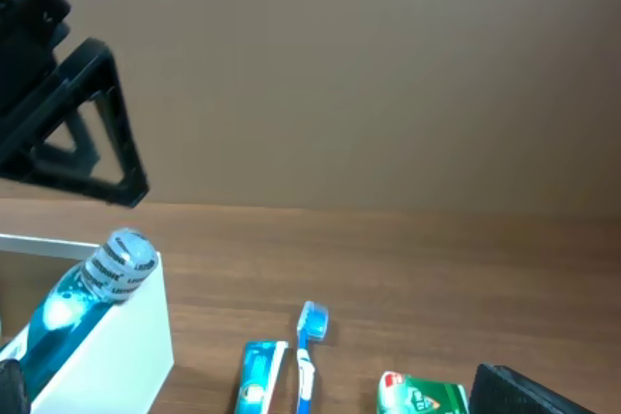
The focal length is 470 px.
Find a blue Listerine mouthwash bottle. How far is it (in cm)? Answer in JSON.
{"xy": [99, 284], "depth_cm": 25.1}
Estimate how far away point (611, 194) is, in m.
0.581
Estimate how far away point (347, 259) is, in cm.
51.0
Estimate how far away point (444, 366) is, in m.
0.361
